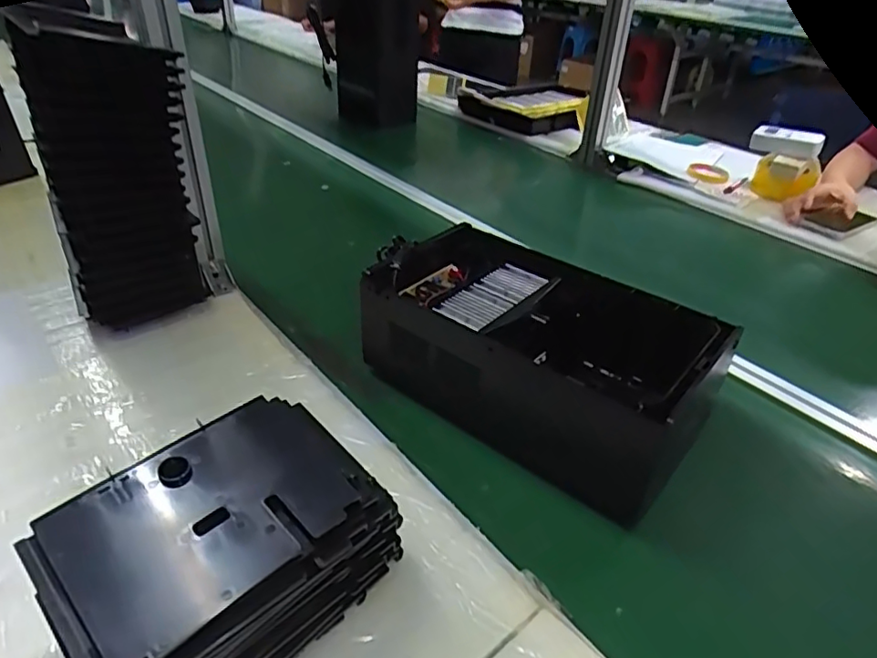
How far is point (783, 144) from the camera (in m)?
1.141
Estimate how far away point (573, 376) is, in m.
0.577
